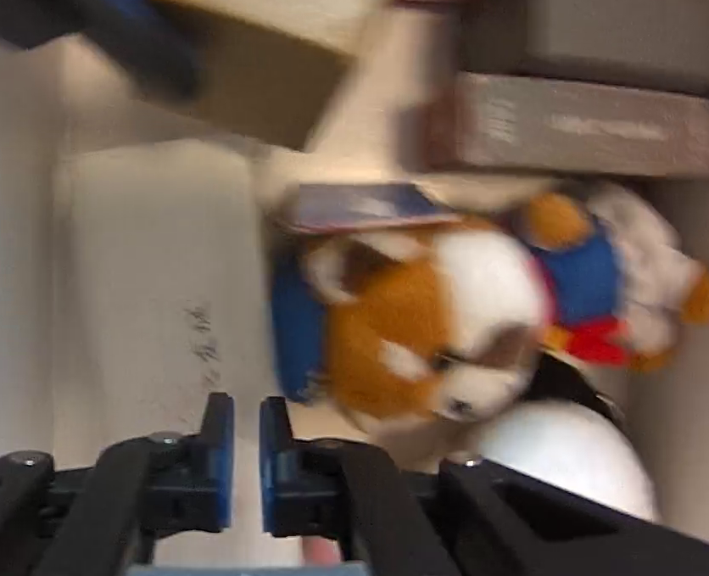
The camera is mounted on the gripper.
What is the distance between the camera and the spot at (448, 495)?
The range from the camera to the spot at (448, 495) is 87 mm.

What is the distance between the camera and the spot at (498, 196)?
The range from the camera to the spot at (498, 196) is 228 mm.

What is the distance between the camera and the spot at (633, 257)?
The range from the camera to the spot at (633, 257) is 205 mm.

